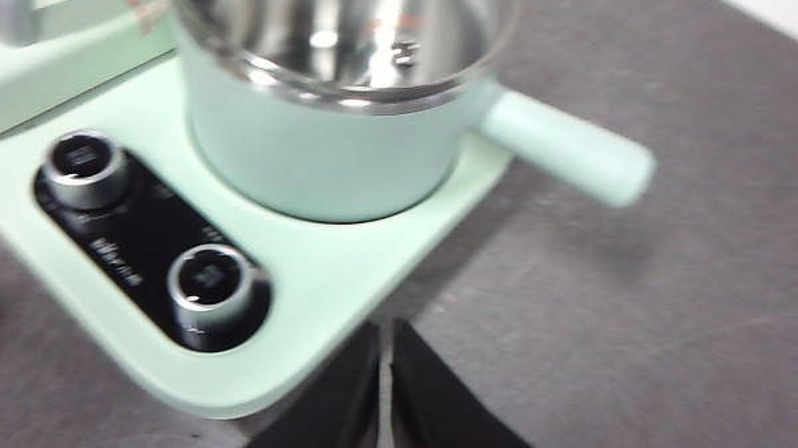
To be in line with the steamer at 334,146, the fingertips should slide 2.1 centimetres left.
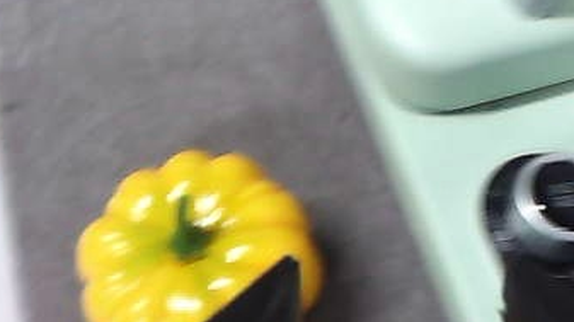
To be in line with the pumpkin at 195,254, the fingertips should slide 6.8 centimetres left.
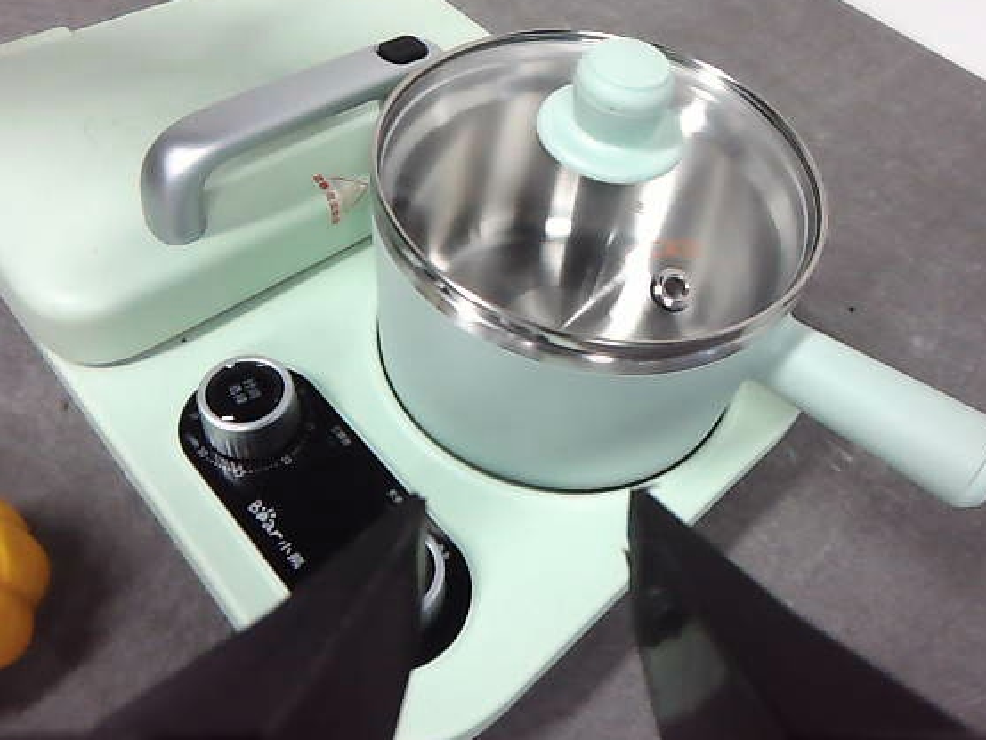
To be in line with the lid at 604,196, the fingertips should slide 2.6 centimetres right.
